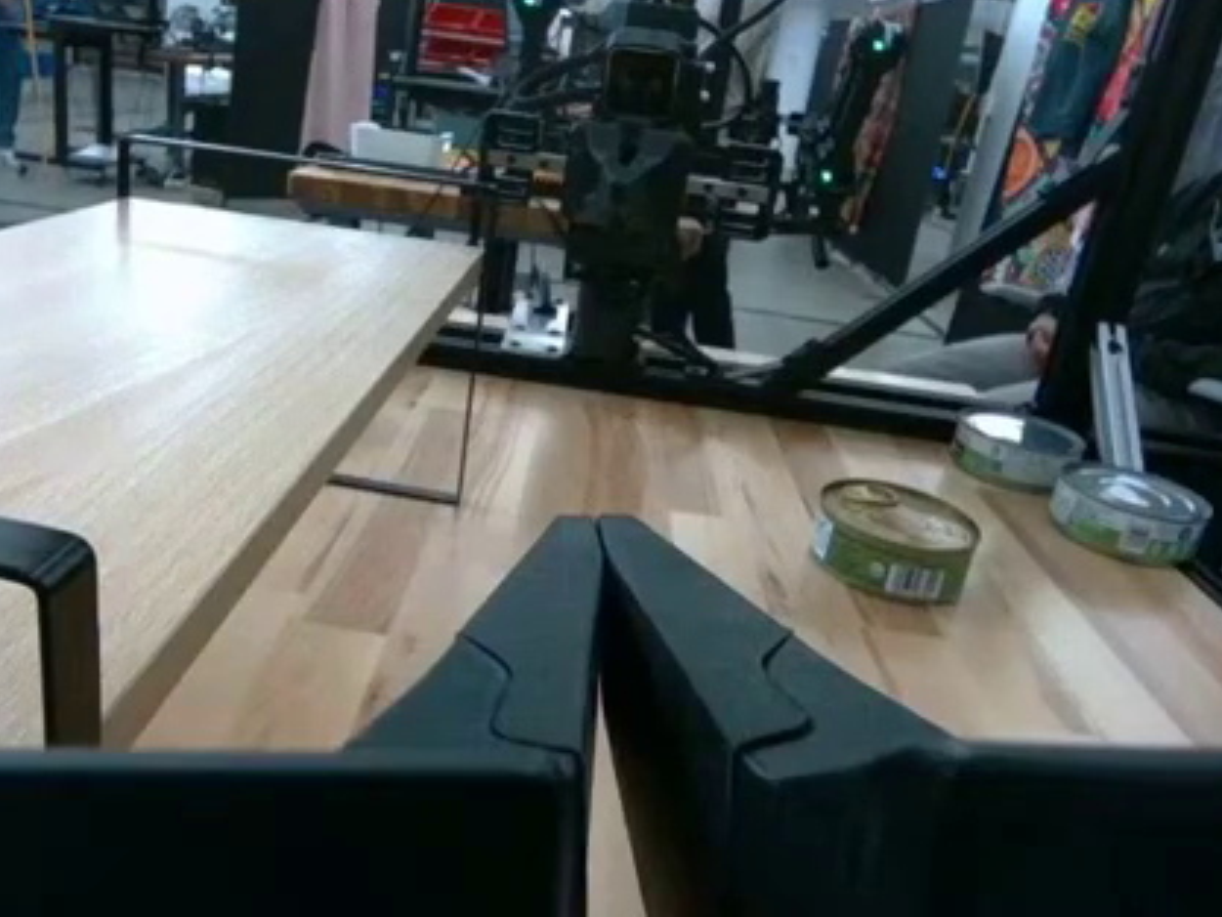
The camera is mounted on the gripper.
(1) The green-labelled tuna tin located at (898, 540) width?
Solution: The green-labelled tuna tin located at (898, 540): about 7.6 cm.
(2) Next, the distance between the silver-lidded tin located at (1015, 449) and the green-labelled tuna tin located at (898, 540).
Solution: approx 24.0 cm
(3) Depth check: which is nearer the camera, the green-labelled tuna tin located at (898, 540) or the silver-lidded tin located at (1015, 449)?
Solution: The green-labelled tuna tin, I think.
